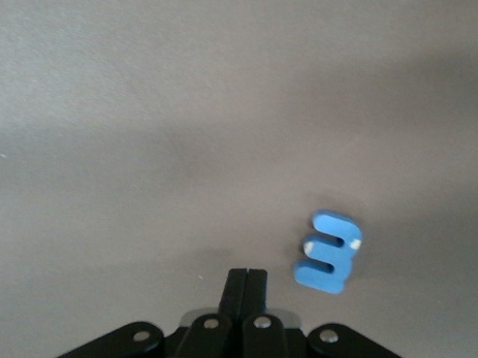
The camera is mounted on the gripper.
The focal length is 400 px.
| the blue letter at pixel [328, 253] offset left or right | Right by 4 centimetres |
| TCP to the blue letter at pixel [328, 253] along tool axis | 2 centimetres |
